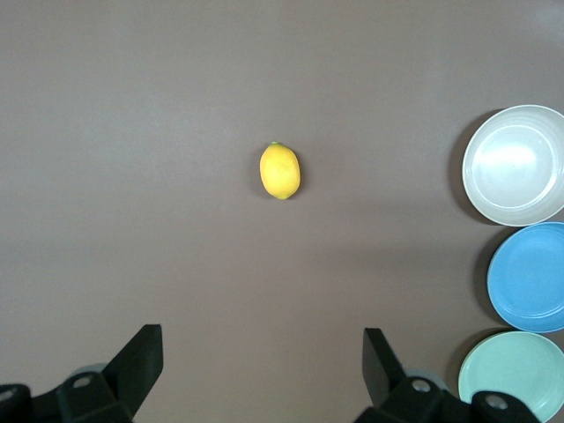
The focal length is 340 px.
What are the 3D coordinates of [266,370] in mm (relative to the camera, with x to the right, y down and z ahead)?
(-34, 286, 627)

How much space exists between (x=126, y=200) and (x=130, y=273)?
0.130 metres

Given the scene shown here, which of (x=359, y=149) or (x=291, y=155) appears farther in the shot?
(x=359, y=149)

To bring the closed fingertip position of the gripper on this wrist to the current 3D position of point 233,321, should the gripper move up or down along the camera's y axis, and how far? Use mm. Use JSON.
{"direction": "down", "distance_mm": 129}

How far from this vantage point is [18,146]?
575 mm

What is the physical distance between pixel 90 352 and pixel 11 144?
39.1cm

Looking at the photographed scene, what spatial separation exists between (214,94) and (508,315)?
2.087 feet

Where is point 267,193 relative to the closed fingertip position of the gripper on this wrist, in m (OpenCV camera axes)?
(-0.019, -0.100, 0.421)

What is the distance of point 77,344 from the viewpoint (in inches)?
24.53

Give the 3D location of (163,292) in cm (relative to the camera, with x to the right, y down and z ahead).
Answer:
(-21.7, 13.7, 60.9)

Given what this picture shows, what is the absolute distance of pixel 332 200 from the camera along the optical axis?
58.7cm

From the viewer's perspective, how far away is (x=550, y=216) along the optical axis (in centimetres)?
56.4

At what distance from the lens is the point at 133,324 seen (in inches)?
24.31

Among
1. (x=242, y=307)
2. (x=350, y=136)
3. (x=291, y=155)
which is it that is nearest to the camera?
(x=291, y=155)

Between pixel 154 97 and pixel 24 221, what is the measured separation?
31.8 cm

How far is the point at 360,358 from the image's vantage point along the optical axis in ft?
2.042

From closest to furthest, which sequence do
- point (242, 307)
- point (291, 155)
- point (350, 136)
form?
point (291, 155)
point (350, 136)
point (242, 307)

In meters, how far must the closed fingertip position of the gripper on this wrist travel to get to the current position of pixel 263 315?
0.465

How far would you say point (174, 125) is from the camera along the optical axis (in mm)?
570

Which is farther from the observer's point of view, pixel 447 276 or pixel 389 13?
pixel 447 276

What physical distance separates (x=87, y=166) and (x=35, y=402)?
0.559m

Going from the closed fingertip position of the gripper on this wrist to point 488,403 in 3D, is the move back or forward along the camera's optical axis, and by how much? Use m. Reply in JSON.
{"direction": "back", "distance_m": 0.068}

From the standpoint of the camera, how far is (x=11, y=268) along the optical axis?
604 mm

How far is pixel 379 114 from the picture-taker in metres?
0.567

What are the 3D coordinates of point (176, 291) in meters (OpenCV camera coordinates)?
(-0.193, 0.136, 0.609)

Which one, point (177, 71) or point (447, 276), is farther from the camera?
point (447, 276)

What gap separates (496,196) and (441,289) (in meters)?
0.186
